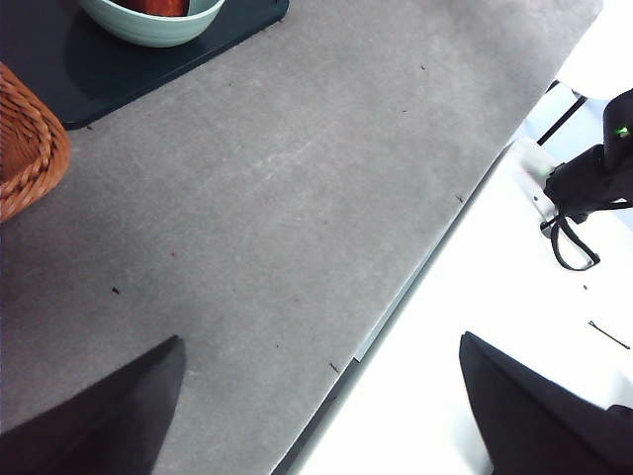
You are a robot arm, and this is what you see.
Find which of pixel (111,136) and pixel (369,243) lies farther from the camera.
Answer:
Pixel (369,243)
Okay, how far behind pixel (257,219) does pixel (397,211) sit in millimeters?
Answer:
60 millimetres
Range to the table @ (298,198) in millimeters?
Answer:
371 millimetres
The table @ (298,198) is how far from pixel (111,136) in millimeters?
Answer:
146 millimetres
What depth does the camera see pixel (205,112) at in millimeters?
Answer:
367 millimetres
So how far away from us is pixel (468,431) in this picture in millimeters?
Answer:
355 millimetres
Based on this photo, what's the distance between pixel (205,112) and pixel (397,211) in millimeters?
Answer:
186 millimetres
